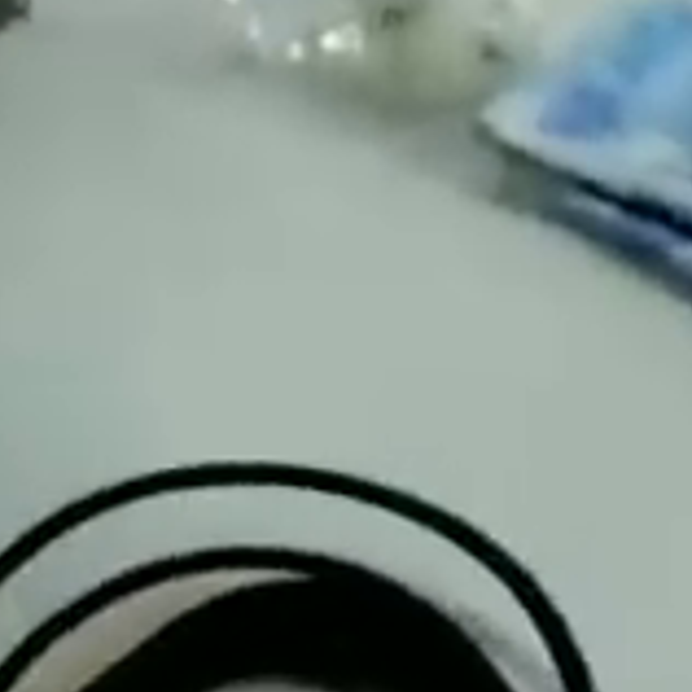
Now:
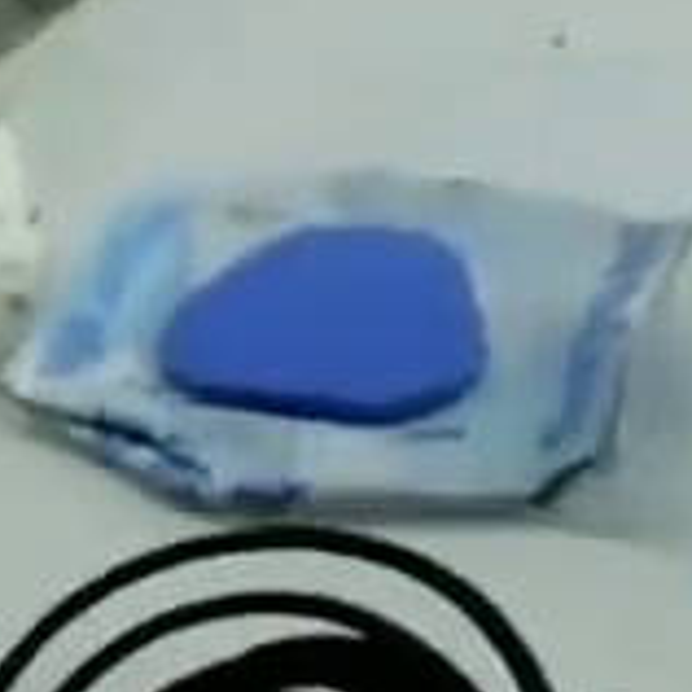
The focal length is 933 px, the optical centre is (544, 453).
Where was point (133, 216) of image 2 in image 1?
[659, 5]
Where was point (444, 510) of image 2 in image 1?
out of view
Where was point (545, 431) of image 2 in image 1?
out of view
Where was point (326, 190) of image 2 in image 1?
out of view
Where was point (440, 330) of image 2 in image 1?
out of view
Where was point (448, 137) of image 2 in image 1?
out of view
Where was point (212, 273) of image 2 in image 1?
out of view
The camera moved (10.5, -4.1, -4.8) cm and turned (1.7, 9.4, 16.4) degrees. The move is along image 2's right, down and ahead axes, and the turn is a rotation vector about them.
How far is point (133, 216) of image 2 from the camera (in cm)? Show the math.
Match in image 1: (659, 5)
Lens distortion: too large to triangulate
Depth: about 30.9 cm
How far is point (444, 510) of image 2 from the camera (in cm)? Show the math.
Match in image 1: out of view, so can't triangulate
Depth: about 22.8 cm
